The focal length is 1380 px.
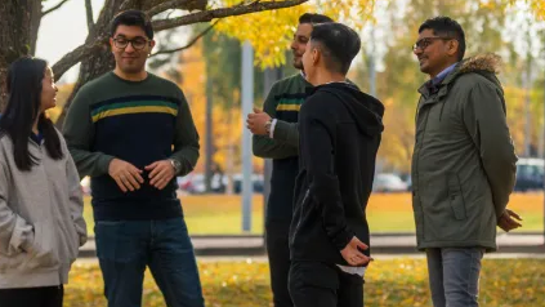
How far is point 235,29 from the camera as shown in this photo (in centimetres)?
1542

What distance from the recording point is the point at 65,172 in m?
6.30

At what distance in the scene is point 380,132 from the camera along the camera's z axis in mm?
6348

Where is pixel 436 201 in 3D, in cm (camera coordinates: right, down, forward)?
(80, 24, 679)

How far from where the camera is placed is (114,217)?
723 centimetres

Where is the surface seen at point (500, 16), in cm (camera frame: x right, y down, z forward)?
(820, -494, 4968)

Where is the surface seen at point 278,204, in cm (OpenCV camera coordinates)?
(3, 27, 743)

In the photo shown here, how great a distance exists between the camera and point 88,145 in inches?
287

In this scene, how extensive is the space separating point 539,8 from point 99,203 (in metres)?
8.81

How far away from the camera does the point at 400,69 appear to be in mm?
57204

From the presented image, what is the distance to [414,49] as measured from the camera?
7.13 meters

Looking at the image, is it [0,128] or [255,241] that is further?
[255,241]

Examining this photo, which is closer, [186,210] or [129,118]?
[129,118]

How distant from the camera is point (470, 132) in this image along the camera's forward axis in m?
6.76

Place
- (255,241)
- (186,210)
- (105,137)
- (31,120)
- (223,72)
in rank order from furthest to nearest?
1. (223,72)
2. (186,210)
3. (255,241)
4. (105,137)
5. (31,120)

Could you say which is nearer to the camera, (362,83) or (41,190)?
(41,190)

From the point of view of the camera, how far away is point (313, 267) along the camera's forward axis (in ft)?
20.0

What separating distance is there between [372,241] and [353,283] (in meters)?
19.0

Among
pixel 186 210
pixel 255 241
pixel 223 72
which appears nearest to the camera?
pixel 255 241

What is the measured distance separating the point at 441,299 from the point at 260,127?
1258 millimetres

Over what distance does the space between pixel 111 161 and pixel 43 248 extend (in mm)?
1080

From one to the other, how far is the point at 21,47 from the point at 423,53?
306cm

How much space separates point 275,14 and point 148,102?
8.14 m
